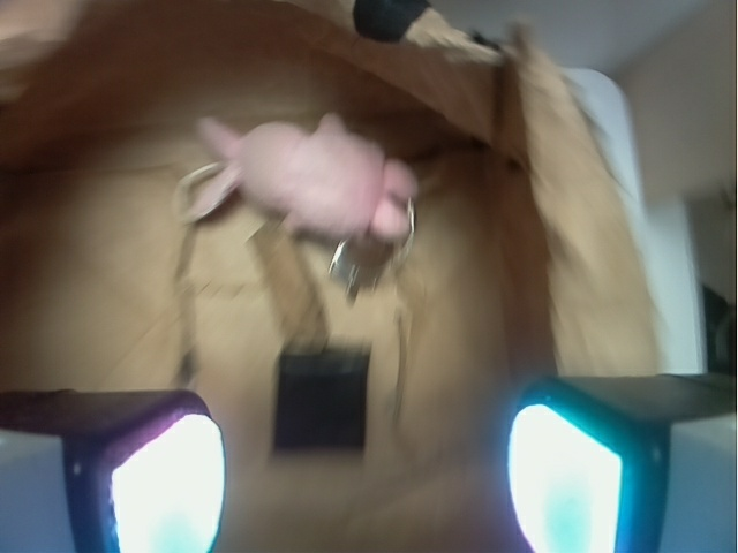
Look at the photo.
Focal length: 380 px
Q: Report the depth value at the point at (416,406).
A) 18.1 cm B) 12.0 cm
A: A
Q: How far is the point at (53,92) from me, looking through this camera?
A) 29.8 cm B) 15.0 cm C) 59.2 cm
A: B
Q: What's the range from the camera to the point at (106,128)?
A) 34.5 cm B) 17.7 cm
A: B
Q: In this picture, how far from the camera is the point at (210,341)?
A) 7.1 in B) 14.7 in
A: A
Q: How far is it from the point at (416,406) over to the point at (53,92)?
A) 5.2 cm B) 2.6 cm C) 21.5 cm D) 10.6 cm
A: C
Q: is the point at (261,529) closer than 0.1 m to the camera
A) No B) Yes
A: A
